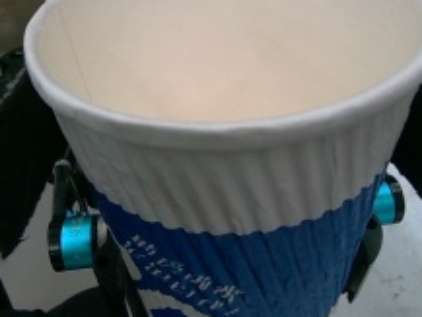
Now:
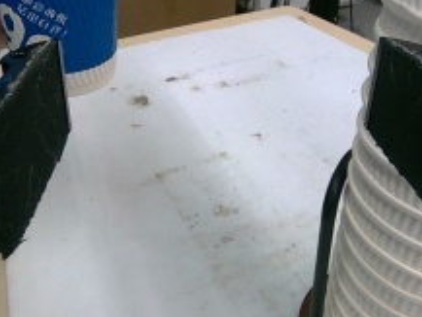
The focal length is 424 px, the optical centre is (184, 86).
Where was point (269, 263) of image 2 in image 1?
out of view
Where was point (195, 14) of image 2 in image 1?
out of view
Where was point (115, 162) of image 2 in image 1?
hidden
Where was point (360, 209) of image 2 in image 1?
out of view
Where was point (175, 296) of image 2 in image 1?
out of view
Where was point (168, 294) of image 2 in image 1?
out of view
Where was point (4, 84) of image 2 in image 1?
on the gripper
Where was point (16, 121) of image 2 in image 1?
on the gripper
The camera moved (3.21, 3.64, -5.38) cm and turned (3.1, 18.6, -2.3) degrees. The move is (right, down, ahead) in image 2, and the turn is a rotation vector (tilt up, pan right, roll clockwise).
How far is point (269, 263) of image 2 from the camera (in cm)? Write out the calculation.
Match in image 1: out of view, so can't triangulate
Depth ≈ 31.2 cm
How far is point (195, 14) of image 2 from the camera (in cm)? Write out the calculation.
Match in image 1: out of view, so can't triangulate
Depth ≈ 223.8 cm
